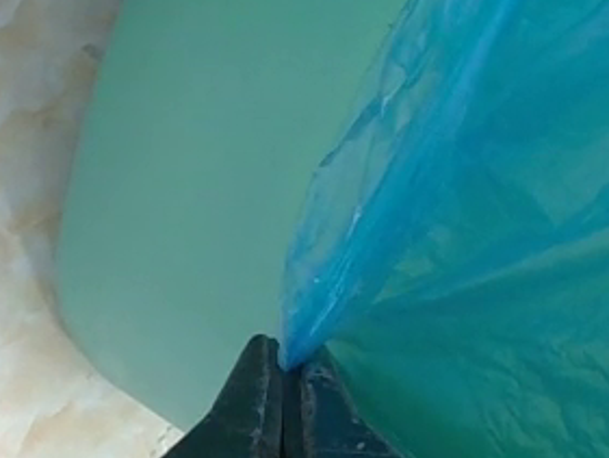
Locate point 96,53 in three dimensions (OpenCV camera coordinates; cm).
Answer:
(-6.9, -5.8, 31.1)

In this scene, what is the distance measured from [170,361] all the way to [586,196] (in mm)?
136

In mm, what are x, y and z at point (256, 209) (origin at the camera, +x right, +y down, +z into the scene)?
(-11, -4, 210)

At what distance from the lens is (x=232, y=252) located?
8.57 inches

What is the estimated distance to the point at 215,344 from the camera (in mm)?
226

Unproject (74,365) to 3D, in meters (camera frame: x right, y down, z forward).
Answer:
(-0.077, 0.046, 0.312)

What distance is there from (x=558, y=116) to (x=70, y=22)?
0.197 metres

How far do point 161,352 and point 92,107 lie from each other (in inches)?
3.61

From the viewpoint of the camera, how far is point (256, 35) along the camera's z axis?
8.83 inches

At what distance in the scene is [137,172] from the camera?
26.3cm

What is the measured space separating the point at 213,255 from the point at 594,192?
0.099m

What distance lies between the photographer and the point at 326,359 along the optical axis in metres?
0.137

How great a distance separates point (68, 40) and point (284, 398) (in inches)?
8.43

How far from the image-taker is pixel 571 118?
0.156 metres

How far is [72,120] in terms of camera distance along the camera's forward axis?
0.307m

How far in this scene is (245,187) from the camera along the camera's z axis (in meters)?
0.215

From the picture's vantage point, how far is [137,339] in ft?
0.888
